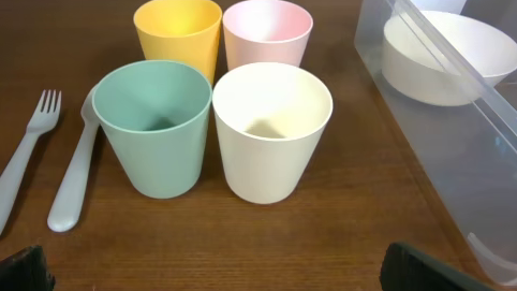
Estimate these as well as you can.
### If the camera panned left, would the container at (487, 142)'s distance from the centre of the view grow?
yes

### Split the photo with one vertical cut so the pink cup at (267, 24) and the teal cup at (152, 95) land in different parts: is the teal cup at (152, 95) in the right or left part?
left

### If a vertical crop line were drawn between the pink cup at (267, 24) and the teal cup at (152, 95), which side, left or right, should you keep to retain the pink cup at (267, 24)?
right

